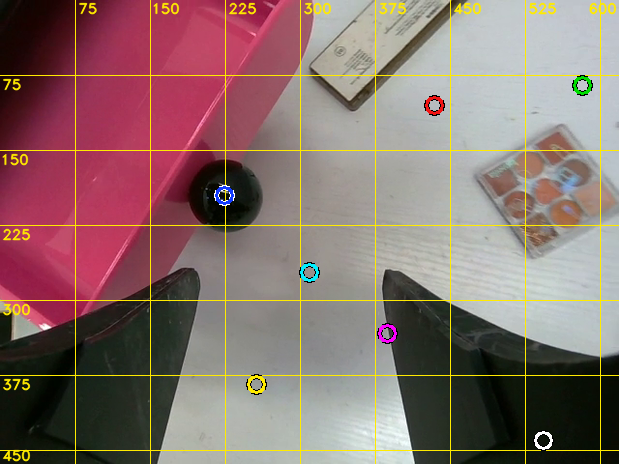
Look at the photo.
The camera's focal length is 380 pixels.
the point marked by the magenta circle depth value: 0.272 meters
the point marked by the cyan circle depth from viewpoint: 0.289 meters
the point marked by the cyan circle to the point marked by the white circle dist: 0.236 meters
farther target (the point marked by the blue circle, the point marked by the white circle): the point marked by the blue circle
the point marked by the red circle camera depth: 0.286 meters
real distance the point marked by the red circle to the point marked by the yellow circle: 0.250 meters
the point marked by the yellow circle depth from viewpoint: 0.286 meters
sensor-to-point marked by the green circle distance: 0.266 meters
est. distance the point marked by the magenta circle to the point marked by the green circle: 0.224 meters
